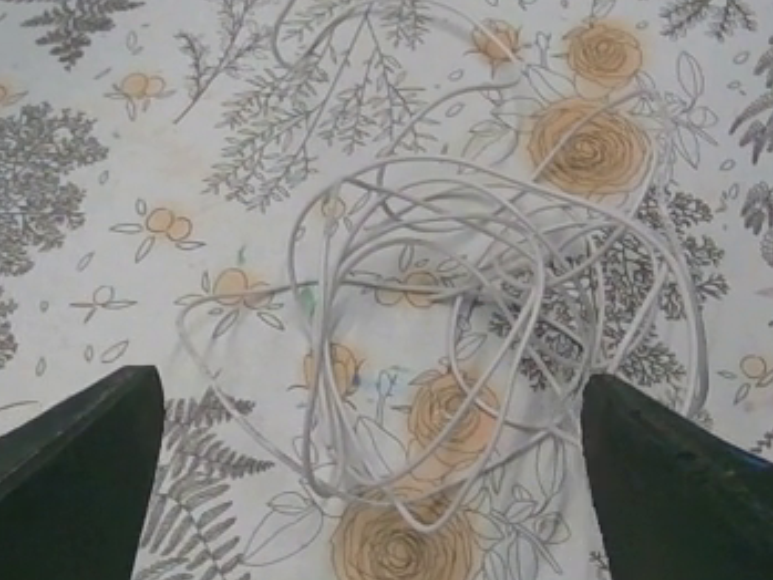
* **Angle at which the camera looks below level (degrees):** 64
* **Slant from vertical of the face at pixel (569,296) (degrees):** 89
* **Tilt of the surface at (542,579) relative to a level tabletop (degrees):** 0
